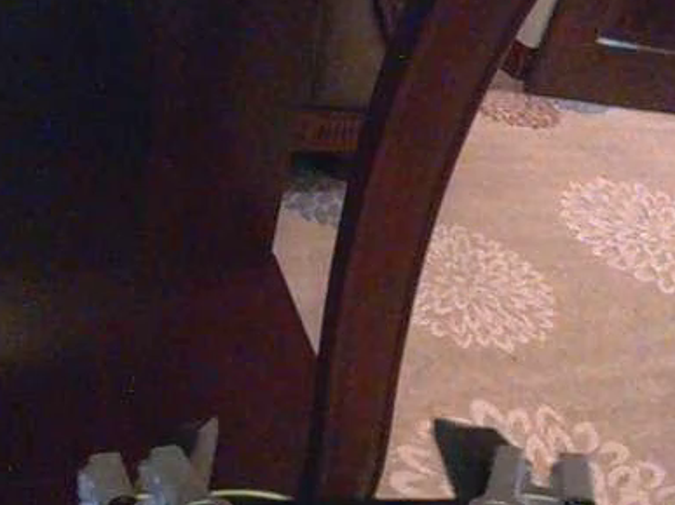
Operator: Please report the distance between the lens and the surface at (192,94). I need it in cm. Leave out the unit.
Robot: 77.7
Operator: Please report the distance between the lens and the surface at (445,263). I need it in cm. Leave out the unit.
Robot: 119.1
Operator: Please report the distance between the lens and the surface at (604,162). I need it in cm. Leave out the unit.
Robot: 169.0
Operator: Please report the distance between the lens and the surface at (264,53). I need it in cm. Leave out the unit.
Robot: 78.4
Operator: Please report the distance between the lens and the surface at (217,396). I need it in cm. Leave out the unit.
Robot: 76.1
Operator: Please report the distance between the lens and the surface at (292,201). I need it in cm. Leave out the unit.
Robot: 122.8
